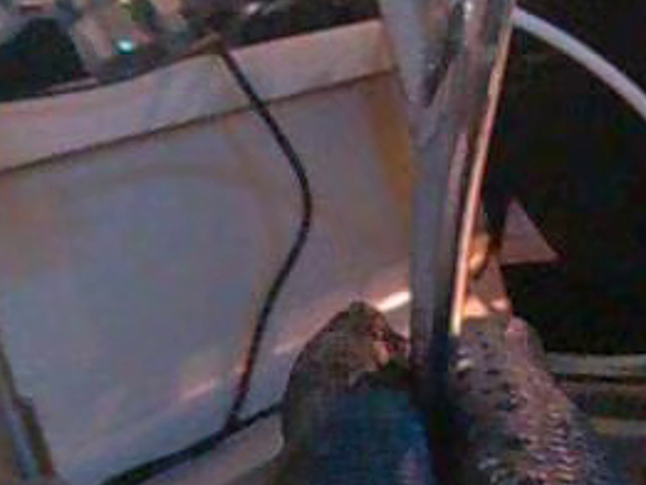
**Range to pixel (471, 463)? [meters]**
0.072 meters

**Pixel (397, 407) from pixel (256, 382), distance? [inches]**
22.8 inches

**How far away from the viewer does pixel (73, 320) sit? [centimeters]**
58.2 centimeters

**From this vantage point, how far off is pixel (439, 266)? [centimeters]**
8.5 centimeters

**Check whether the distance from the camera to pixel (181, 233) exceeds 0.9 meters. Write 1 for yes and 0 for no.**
0

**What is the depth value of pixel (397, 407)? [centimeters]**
8.0 centimeters

